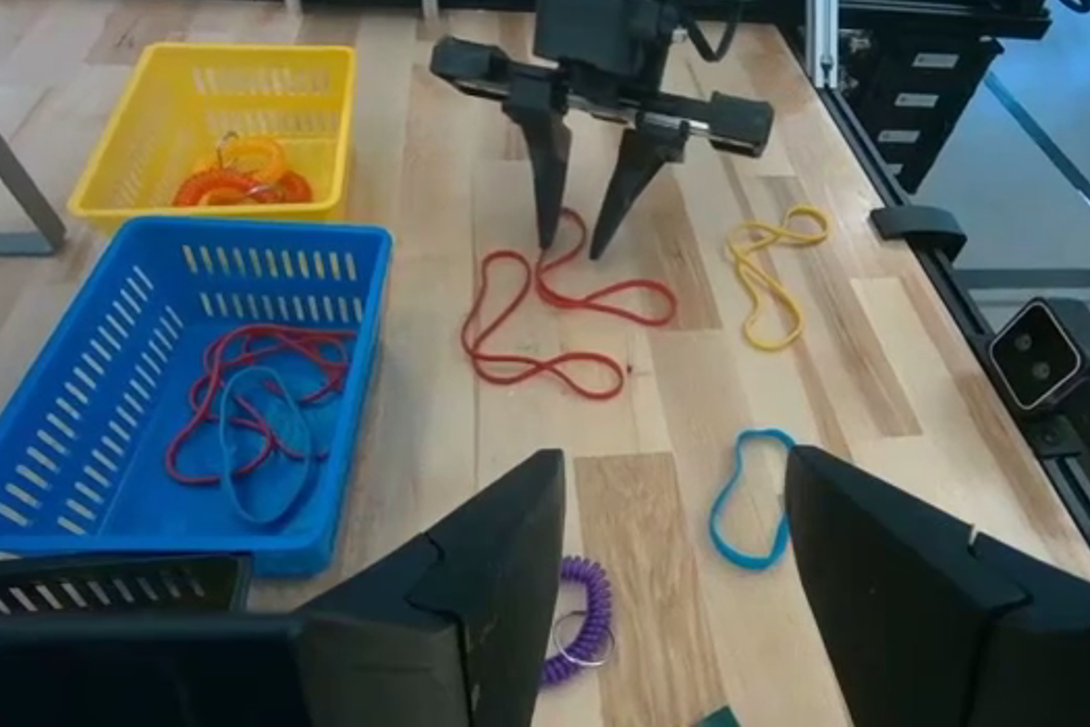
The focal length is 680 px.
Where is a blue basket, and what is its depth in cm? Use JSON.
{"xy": [67, 489], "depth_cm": 24.4}
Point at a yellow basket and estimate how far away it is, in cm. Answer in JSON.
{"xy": [210, 90], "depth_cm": 39.6}
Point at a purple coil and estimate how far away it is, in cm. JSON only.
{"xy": [584, 572], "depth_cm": 26.8}
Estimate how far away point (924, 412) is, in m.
0.346
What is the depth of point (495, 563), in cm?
6.7
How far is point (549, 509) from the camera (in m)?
0.087
